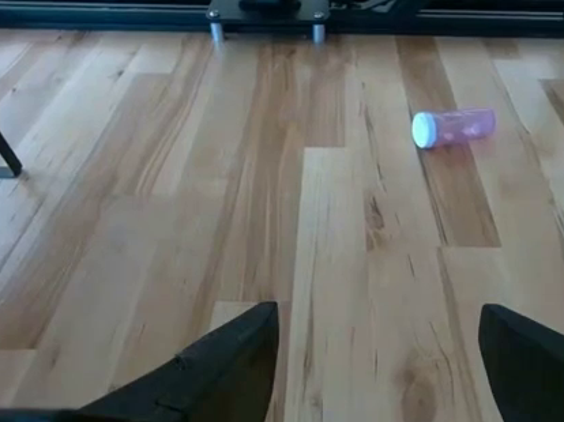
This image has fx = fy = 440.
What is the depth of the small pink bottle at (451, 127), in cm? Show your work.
Actual span ~ 6.9 cm
Endpoints: (412, 130), (495, 125)
Apparent span = sqrt((495 - 412)**2 + (130 - 125)**2) = 83 px
Depth = focal length * actual span / apparent span = 440 * 6.9 / 83 = 36.6 cm
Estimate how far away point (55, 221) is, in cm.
28.7
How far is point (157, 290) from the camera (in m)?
0.254
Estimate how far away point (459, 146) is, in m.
0.351
